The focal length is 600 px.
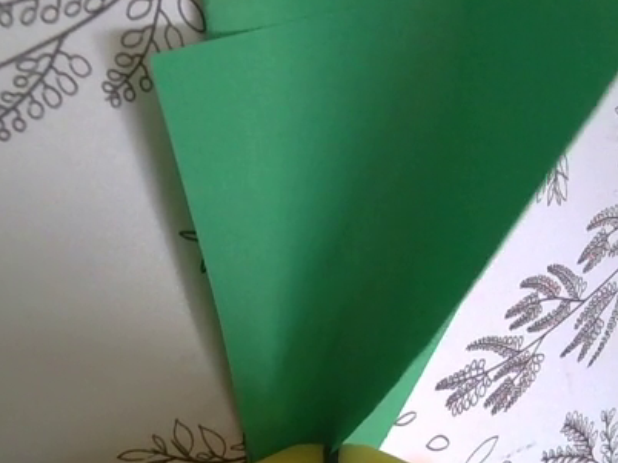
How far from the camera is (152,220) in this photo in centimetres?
7.5

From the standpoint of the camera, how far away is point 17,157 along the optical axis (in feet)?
0.212

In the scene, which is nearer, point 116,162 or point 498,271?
point 116,162

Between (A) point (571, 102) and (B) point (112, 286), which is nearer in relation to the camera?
(B) point (112, 286)

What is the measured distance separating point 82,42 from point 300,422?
0.061m

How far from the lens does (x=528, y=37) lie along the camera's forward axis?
0.108m

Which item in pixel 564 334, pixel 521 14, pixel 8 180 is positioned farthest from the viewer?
pixel 564 334

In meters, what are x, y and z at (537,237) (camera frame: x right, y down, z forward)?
(0.047, 0.001, 0.123)

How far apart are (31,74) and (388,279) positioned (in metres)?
0.059

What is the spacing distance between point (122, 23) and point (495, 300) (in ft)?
0.277

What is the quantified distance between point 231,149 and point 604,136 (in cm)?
9.5

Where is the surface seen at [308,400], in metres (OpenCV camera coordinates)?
(0.000, 0.026, 0.092)

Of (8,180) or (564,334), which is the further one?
(564,334)

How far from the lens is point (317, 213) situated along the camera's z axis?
0.088 m

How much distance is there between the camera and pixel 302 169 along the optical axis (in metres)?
0.085

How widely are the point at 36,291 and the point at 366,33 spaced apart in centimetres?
5.7

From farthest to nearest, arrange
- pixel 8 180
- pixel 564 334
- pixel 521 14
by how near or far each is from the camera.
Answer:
pixel 564 334 > pixel 521 14 > pixel 8 180

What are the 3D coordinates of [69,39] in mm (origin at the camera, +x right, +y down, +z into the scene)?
(-26, -21, 66)

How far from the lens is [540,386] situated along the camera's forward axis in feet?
0.433

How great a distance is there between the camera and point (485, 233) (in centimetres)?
10.3

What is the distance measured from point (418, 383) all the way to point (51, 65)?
7.8 cm

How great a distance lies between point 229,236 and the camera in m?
0.080

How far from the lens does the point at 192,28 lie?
7.4 cm
